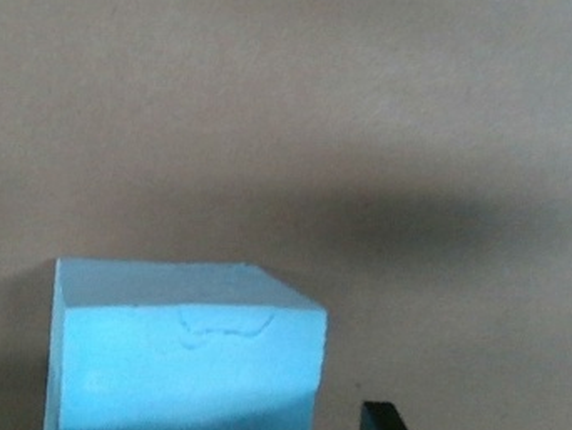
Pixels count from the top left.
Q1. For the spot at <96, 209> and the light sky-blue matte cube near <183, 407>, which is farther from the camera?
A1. The spot at <96, 209>

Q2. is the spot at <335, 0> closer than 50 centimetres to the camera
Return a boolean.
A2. True

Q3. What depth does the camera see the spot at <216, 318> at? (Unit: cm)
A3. 13.9 centimetres

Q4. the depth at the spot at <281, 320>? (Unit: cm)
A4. 14.5 centimetres

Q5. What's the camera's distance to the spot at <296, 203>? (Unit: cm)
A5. 20.8 centimetres

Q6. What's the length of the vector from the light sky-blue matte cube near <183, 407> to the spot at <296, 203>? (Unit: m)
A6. 0.087 metres

